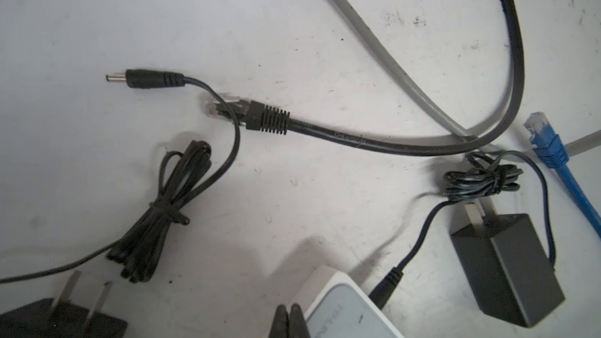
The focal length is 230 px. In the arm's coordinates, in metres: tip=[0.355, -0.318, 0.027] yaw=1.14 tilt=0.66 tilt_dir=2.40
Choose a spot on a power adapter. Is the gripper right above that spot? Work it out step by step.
Power adapter: pixel (506, 268)
Spot straight below the gripper: (274, 299)
Offset right in the image ≈ 0.120 m
Offset up in the image ≈ 0.013 m
Image right, in the arm's axes = (cos(yaw), sin(yaw)) = (cos(1.14), sin(1.14)) = (0.418, 0.909)
Image up, in the arm's axes = (-sin(yaw), cos(yaw)) = (-0.909, 0.418)
Move = offset right · image right + offset up · image up = 0.120 · (0.418, 0.909) + 0.013 · (-0.909, 0.418) = (0.038, 0.115) m
Goal = tip + move = (0.355, -0.318) + (0.038, 0.115) = (0.393, -0.203) m
Distance to move = √(0.038² + 0.115²) = 0.121 m
Lined up (within 0.02 m)? 0.121 ≥ 0.02, so no
